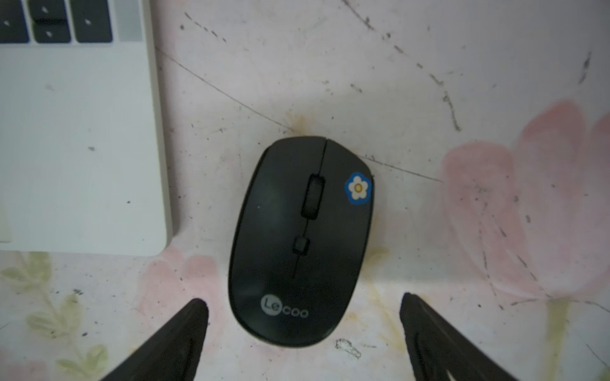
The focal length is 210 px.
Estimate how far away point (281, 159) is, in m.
0.093
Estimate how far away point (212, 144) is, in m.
0.109
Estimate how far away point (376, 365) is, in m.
0.132
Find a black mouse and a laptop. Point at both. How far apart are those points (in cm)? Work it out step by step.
Black mouse: at (303, 224), depth: about 9.1 cm
Laptop: at (85, 199), depth: about 10.7 cm
Offset in the image plane: about 11.0 cm
Depth offset = 10.7 - 9.1 = 1.6 cm
Straight-line distance = sqrt(offset in the image plane^2 + depth offset^2) = sqrt(11.0^2 + 1.6^2) = 11.1 cm
